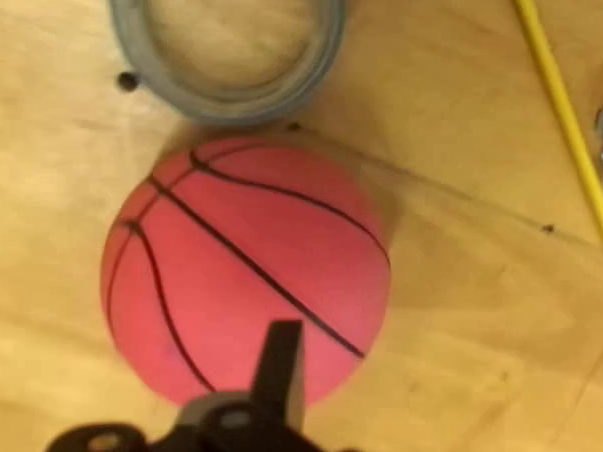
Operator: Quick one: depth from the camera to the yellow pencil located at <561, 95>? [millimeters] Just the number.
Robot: 350
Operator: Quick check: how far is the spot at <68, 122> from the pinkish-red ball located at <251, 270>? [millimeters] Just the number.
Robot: 126
